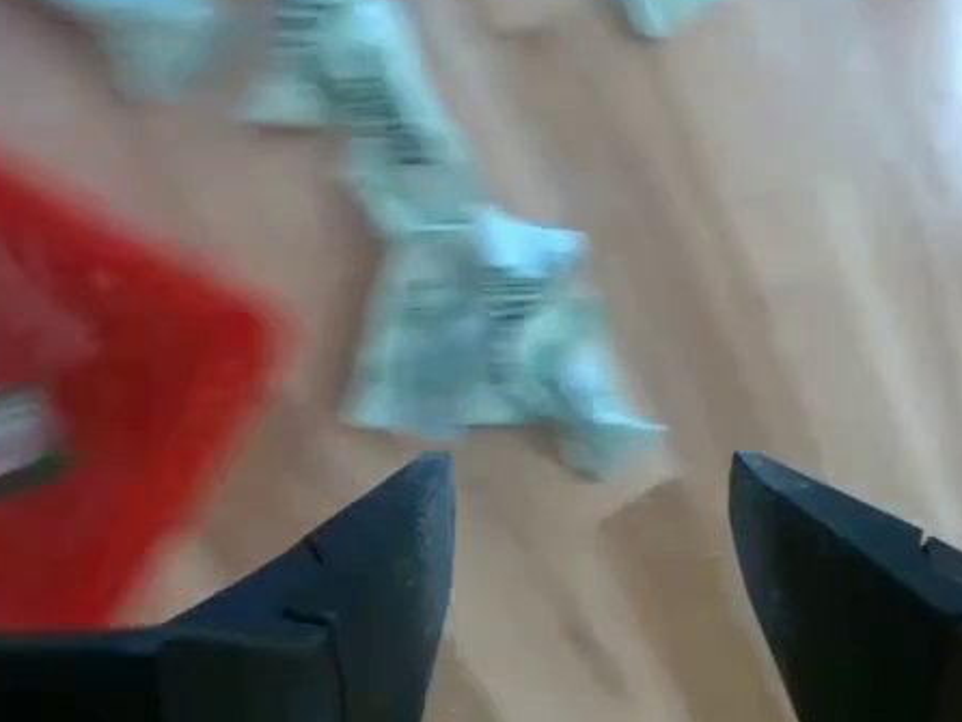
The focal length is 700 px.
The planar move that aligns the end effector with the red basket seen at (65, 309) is 13 cm to the left and 1 cm up.
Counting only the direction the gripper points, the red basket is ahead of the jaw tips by 7 cm.
